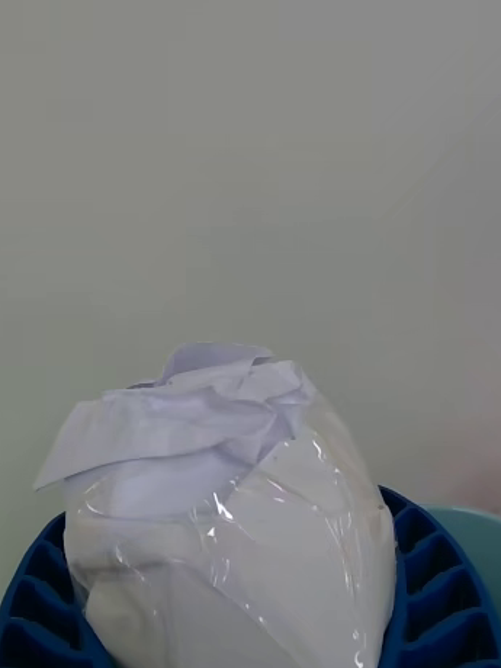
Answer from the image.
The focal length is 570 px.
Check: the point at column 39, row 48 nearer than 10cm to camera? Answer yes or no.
No
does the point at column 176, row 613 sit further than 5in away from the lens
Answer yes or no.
No
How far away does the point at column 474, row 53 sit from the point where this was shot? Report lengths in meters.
Approximately 0.315m.
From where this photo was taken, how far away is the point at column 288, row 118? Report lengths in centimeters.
It's roughly 28.2cm from the lens.
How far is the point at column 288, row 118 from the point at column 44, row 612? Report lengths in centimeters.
About 24.7cm, straight-line.
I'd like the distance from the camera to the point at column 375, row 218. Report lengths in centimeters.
It's 33.5cm away.
